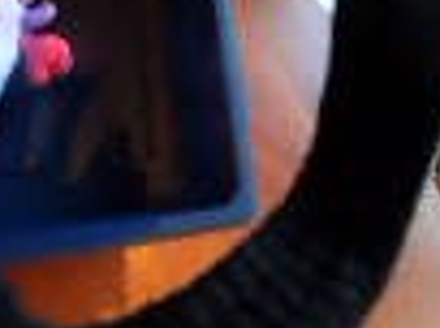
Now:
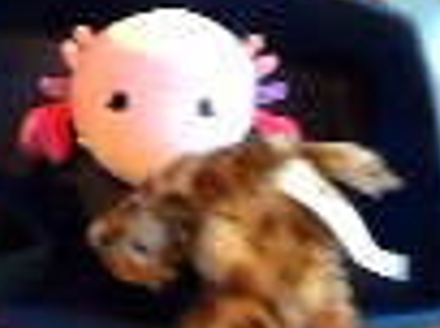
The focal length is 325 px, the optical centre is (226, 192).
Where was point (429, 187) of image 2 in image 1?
[216, 79]
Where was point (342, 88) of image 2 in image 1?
out of view
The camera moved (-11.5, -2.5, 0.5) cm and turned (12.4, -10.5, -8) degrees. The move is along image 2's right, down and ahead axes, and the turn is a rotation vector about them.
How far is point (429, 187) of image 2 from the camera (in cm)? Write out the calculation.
Same point in image 1: (216, 79)
Lens distortion: too large to triangulate
Depth by eye: about 22.8 cm
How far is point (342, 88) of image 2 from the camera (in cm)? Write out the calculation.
Same point in image 1: out of view, so can't triangulate
Depth by eye: about 32.7 cm
